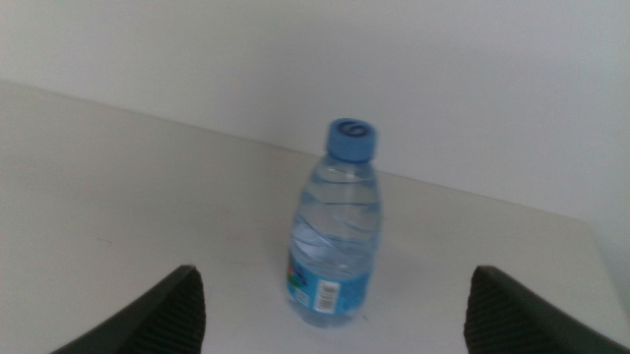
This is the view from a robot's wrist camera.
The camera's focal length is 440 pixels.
Input: fingertips—the bottle distance? (in cm)
Output: 17.7
